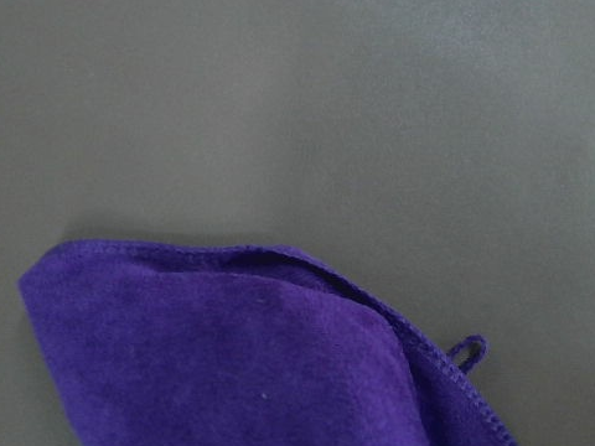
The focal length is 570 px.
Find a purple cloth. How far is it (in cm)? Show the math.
Position in the image: (227, 374)
Edges: (51, 371), (460, 371)
Span in the image = 460 - 51 = 409 px
True span ~ 13.7 cm
Depth = focal length * true span / span in the image = 570 * 13.7 / 409 = 19.1 cm
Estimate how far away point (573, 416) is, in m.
0.221
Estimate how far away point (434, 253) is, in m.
0.225
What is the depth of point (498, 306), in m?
0.224
